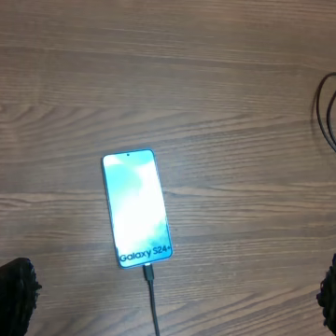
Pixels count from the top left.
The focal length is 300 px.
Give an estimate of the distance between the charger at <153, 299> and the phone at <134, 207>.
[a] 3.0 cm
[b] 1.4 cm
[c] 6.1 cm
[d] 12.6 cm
d

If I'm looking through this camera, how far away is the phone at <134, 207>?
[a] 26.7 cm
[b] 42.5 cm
b

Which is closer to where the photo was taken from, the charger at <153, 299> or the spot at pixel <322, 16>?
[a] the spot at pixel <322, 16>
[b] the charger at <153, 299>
b

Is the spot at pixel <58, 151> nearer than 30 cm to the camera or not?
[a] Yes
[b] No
b

